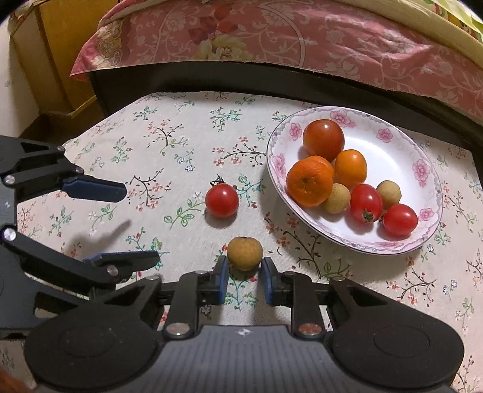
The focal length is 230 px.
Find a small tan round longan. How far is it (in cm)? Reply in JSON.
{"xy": [244, 252], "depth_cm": 14.1}
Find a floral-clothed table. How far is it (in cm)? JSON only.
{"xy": [169, 151], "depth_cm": 24.5}
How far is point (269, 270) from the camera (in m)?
0.119
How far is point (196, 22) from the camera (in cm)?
24.0
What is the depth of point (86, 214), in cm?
20.0
